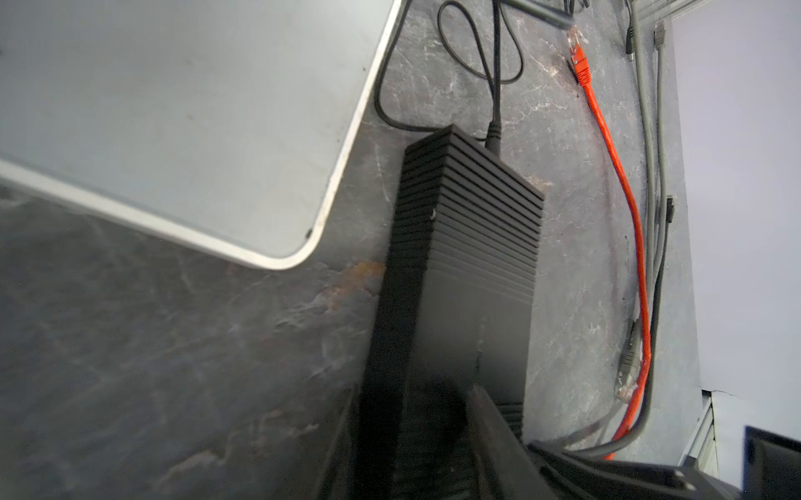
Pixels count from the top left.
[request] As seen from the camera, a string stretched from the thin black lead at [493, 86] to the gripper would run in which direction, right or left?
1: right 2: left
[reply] 2: left
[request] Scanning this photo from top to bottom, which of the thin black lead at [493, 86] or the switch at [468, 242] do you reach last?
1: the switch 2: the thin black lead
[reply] 1: the switch
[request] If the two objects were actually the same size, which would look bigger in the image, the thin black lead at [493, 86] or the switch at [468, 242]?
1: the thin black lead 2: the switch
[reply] 2: the switch
